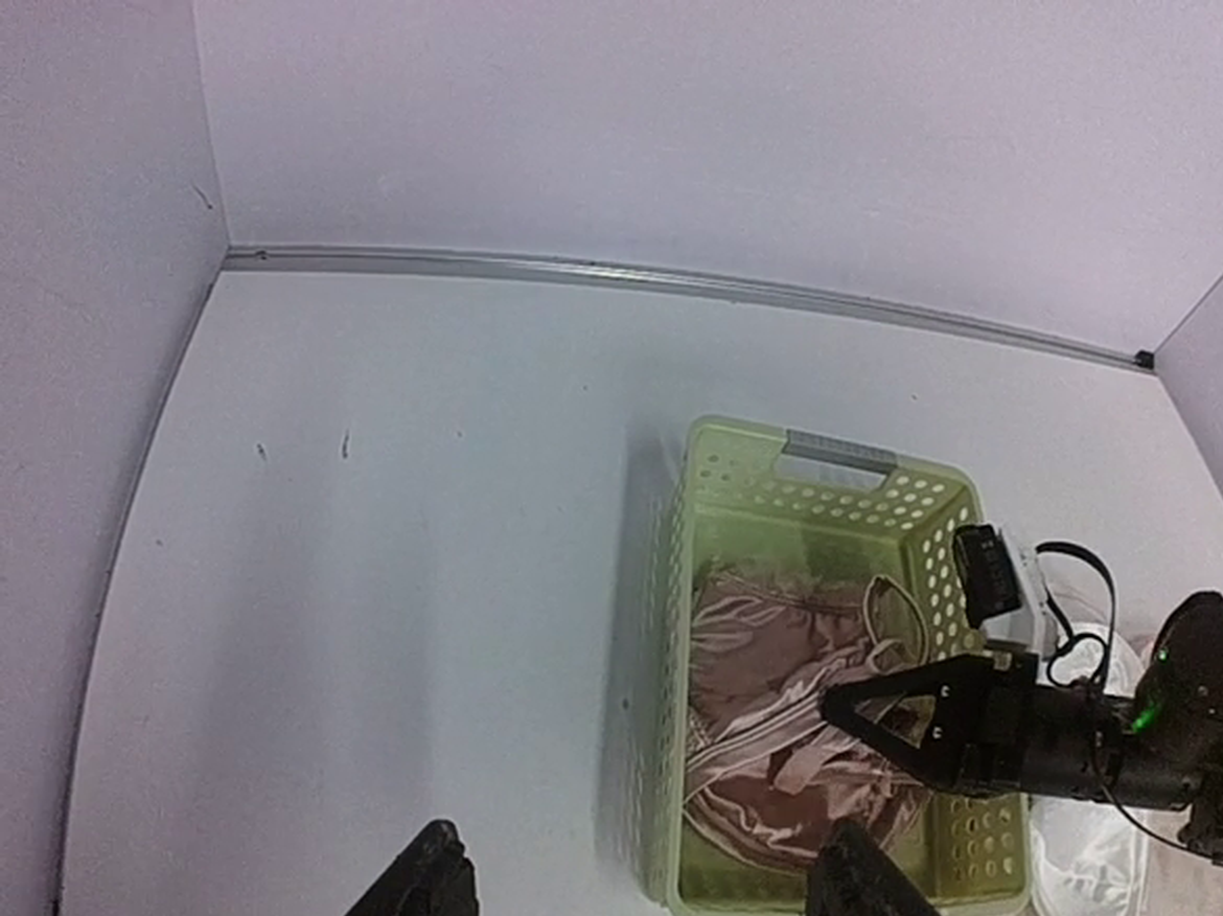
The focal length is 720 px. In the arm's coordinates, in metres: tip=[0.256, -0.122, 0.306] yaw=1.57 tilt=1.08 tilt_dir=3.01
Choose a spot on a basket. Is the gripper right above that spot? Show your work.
Basket: at (824, 507)
Going straight down, the gripper lands at: (510, 910)
Gap right in the picture ≈ 0.192 m
Gap up in the picture ≈ 0.267 m
Picture right, in the arm's axes = (cos(yaw), sin(yaw)) = (cos(1.57), sin(1.57)) = (0.001, 1.000)
Picture up, in the arm's axes = (-sin(yaw), cos(yaw)) = (-1.000, 0.001)
Move = gap right · picture right + gap up · picture up = 0.192 · (0.001, 1.000) + 0.267 · (-1.000, 0.001) = (-0.267, 0.192) m
New position = tip + move = (0.256, -0.122) + (-0.267, 0.192) = (-0.011, 0.070) m
Length of the move = √((-0.267)² + 0.192²) = 0.329 m
Lined up (within 0.02 m)? 0.329 ≥ 0.02, so no
